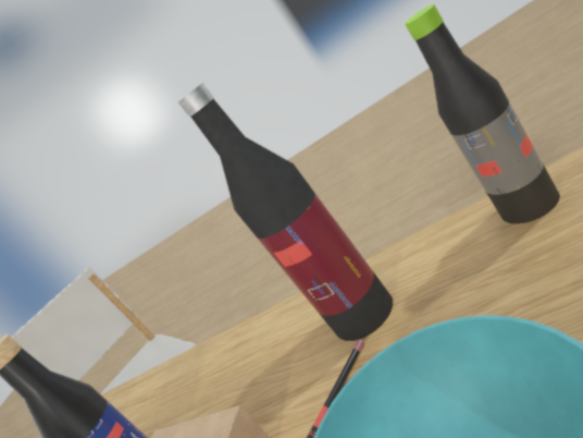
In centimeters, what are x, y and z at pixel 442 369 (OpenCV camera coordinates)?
(10.9, 11.0, 34.8)

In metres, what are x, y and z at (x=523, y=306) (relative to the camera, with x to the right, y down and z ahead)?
(0.194, 0.073, 0.401)

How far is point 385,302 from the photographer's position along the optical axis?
1.640 ft

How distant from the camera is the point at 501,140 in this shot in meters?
0.44

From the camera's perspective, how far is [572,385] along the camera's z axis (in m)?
0.28

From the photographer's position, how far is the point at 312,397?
472 millimetres

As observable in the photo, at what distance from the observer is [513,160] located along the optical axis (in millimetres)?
452

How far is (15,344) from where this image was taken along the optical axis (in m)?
0.43

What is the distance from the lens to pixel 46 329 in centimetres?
168.8

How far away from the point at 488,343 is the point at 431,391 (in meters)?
0.06

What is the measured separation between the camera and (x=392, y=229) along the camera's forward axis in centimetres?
240.0

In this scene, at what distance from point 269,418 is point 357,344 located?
4.69 inches
